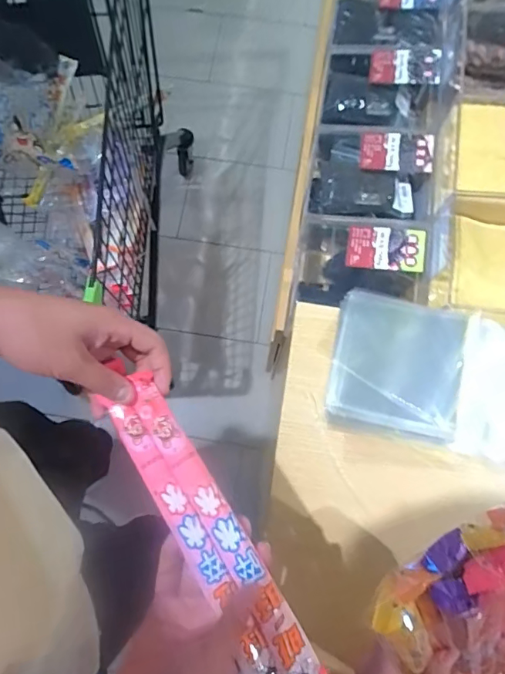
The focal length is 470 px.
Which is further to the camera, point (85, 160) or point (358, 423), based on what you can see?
point (85, 160)

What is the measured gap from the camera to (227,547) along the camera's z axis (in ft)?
1.21

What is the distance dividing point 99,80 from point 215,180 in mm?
584

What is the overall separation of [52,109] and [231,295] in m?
0.68

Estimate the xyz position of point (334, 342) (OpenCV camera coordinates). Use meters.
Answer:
(0.110, 0.008, 0.631)

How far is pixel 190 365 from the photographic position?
4.566ft

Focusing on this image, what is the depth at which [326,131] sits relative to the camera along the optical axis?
0.82 metres

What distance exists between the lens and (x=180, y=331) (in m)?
1.42

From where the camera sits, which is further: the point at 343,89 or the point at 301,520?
the point at 343,89

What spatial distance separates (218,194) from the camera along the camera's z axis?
4.913 ft

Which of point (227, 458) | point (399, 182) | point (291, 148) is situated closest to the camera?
point (399, 182)

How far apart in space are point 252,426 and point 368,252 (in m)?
0.77

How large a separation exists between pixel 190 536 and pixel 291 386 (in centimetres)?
28.4

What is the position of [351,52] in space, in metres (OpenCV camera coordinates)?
(0.179, -0.514, 0.841)

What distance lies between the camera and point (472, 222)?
696 mm

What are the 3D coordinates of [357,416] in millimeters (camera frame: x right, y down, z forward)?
(134, 102, 607)

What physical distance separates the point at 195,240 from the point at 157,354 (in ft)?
3.68

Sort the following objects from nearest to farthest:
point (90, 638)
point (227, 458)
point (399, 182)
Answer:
point (90, 638), point (399, 182), point (227, 458)

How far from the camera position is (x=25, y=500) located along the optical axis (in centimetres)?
38.8

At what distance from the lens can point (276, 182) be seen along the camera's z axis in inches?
60.35

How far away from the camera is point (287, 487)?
586 mm

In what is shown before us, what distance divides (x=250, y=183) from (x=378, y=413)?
1102 millimetres
